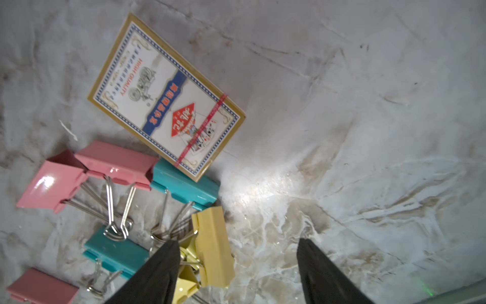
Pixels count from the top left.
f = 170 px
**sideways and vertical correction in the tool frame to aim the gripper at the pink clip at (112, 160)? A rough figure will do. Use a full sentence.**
To center the pink clip at (112, 160) on the tool axis, the gripper moves 4 in to the left and 1 in up.

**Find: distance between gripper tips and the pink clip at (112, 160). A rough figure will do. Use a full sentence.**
Measured from the fingertips, the pink clip at (112, 160) is 4 in away.

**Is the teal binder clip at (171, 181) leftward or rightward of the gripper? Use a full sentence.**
With the gripper as reference, the teal binder clip at (171, 181) sits to the left.

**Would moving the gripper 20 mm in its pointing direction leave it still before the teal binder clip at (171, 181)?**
yes

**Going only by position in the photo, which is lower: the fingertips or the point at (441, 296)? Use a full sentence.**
In the photo, the point at (441, 296) appears lower than the fingertips.

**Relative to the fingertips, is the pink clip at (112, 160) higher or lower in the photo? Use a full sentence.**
The pink clip at (112, 160) is higher in the photo.

